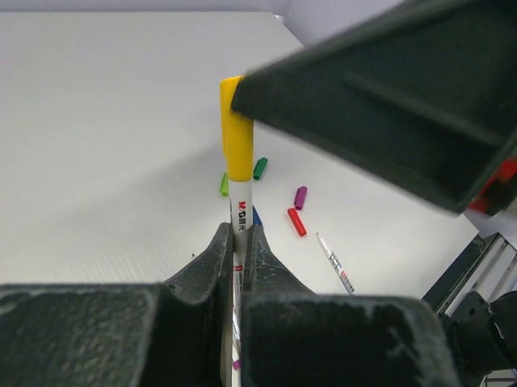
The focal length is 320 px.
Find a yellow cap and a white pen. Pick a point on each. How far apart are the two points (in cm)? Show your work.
Yellow cap: pixel (237, 128), depth ≈ 11.7 cm
White pen: pixel (329, 253), depth ≈ 44.3 cm
Difference across the image ≈ 15.1 cm
Depth difference = 44.3 − 11.7 = 32.6 cm
Distance = √(difference across the image² + depth difference²) = √(15.1² + 32.6²) = 35.9 cm
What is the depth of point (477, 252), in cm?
56.9
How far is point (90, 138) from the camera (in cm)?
41.1
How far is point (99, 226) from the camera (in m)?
0.35
